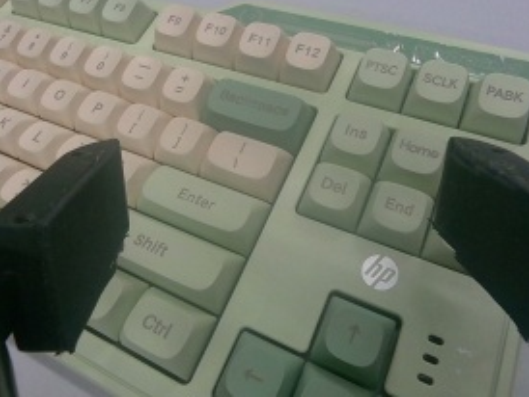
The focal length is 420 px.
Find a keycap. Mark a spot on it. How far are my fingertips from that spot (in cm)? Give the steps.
Where the fingertips would meet: pixel (285, 190), depth: about 11.2 cm
Keycap: pixel (168, 328), depth: about 11.1 cm
Ahead = object depth - fingertip depth = 11.1 - 11.2 = -0.1 cm
Right of the fingertips: about -3.1 cm
Down from the fingertips: about 3.7 cm
Distance = sqrt(ahead^2 + right^2 + down^2) = sqrt((-0.1)^2 + (-3.1)^2 + 3.7^2) = 4.8 cm
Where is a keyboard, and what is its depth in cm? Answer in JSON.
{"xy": [290, 290], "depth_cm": 11.6}
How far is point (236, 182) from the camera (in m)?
0.13
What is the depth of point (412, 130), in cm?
12.7
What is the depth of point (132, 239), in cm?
12.7
